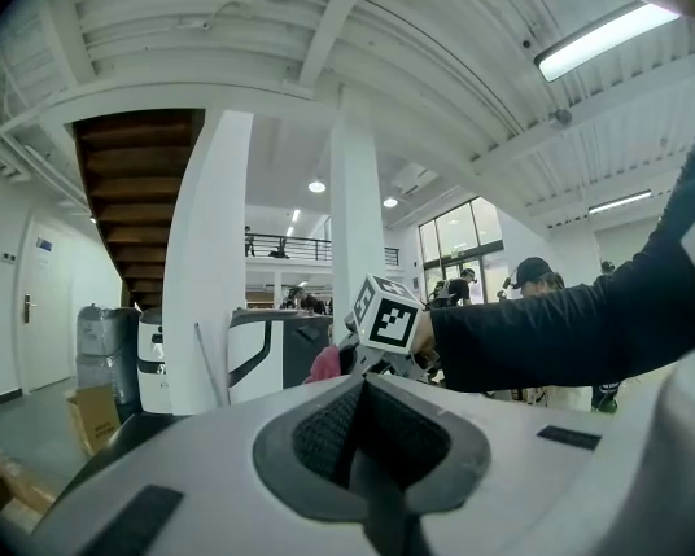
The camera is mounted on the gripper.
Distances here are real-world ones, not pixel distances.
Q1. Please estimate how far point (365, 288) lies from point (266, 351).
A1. 44.8 in

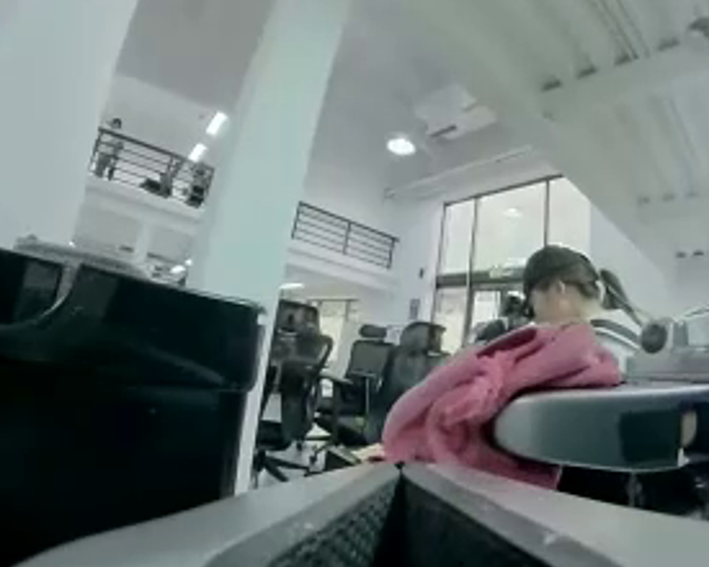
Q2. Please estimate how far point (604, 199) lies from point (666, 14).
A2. 68.9 in

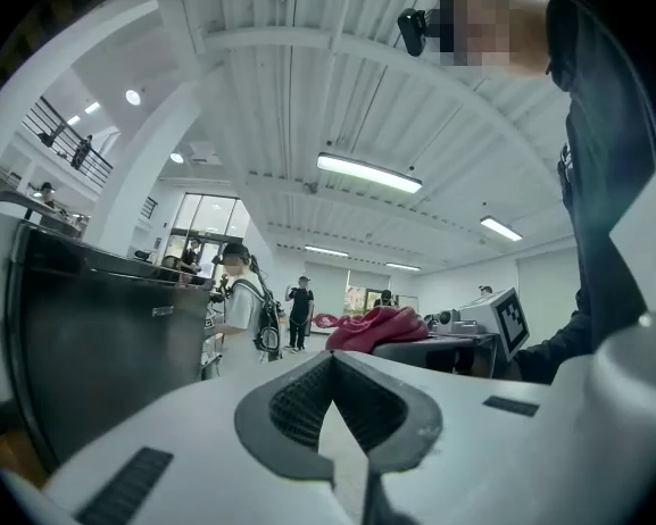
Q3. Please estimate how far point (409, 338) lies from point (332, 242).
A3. 174.8 in

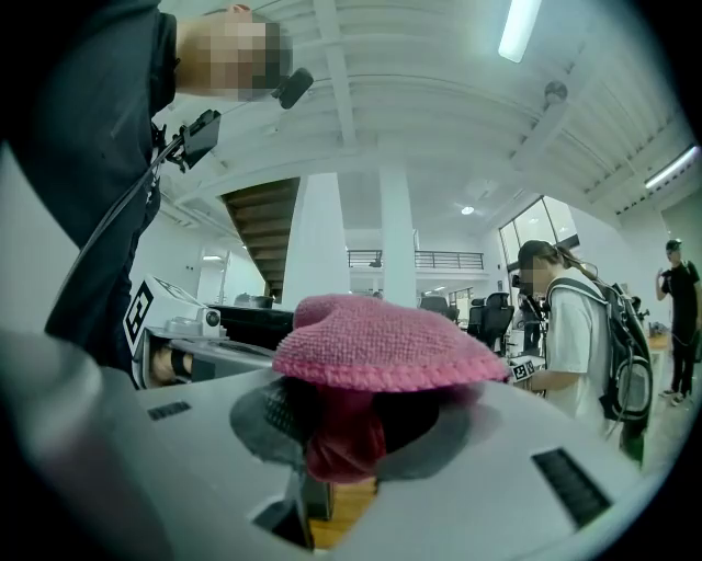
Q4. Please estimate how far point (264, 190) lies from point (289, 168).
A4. 25.5 in

